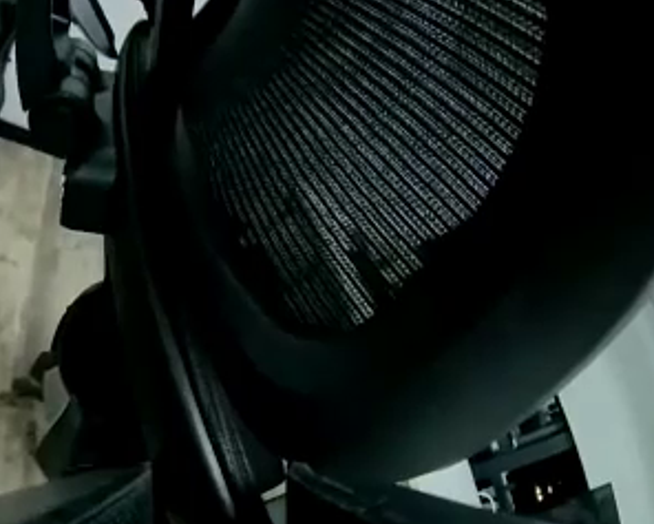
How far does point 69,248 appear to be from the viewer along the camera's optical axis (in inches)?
41.70

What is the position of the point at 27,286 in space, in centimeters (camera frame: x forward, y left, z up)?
(82.8, 99.5, -6.0)

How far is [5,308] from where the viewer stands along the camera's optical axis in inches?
28.55

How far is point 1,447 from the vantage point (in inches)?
20.55

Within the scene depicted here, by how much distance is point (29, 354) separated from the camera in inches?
28.55

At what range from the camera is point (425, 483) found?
79.8 centimetres

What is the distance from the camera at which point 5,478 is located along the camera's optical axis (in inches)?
19.36

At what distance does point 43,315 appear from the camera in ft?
2.723

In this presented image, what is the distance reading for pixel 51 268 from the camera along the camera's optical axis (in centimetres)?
94.4

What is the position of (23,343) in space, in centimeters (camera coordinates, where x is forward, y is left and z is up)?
(72.5, 91.9, -24.0)

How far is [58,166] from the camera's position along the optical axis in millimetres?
1218
